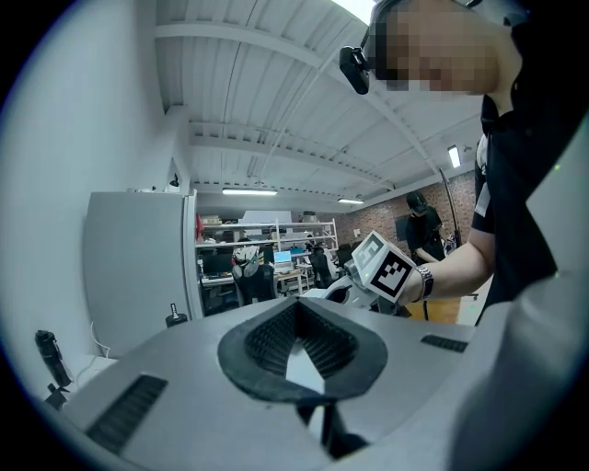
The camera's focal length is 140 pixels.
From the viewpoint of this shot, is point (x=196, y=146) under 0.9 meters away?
No.

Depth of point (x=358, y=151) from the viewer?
2.38 meters.

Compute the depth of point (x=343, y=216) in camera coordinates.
5.38 meters.

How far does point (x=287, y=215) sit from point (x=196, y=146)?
3.07 meters.

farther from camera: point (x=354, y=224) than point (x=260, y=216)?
Yes.

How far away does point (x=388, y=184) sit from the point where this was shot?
3.83 meters.

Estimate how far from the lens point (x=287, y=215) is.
4.30 meters.

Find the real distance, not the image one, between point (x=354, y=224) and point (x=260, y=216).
3.43 meters.

